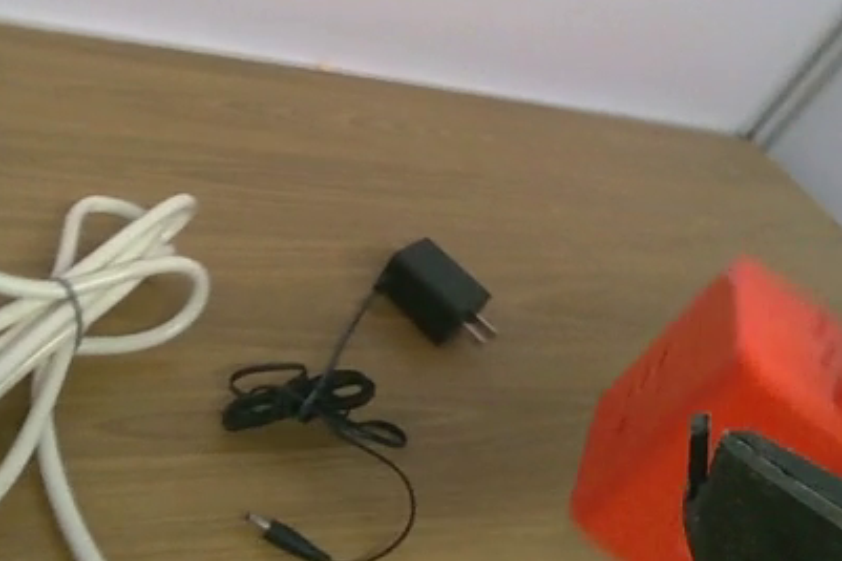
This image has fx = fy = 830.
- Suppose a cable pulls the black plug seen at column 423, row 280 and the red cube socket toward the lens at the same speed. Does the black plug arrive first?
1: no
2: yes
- 1
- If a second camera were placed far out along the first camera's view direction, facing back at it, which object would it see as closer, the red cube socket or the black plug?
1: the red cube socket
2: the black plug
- 2
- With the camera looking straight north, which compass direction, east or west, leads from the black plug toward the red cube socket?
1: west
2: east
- 2
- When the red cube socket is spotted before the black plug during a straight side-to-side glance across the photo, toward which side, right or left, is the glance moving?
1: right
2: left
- 2
